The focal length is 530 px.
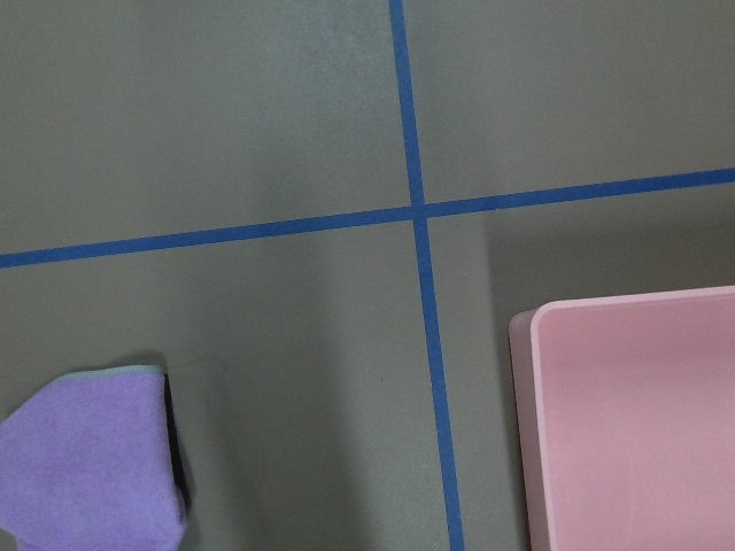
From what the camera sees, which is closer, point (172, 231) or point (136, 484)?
point (136, 484)

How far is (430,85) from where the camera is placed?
393 mm

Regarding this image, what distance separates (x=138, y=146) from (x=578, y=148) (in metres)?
0.327

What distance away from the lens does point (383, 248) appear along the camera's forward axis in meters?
0.389

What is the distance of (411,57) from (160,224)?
8.87 inches

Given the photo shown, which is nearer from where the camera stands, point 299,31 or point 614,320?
point 614,320

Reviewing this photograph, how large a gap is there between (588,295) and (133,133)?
35.7 cm

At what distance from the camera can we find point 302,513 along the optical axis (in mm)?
384

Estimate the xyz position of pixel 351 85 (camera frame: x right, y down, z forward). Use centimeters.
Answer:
(-1.3, -14.0, 39.6)

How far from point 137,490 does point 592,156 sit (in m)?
0.394

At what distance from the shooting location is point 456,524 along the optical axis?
37.8 cm

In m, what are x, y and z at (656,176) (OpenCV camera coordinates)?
(0.207, -0.070, 0.382)

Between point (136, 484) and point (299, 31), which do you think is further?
point (299, 31)

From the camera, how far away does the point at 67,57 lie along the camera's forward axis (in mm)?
408

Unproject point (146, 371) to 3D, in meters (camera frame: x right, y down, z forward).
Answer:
(-0.159, 0.070, 0.379)

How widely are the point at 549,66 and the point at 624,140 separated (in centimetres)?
7.7

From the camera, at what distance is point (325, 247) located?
0.391m

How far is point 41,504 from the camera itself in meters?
0.371

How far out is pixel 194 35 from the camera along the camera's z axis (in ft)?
1.325

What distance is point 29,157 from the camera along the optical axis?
406mm

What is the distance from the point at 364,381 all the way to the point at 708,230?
26.8 centimetres
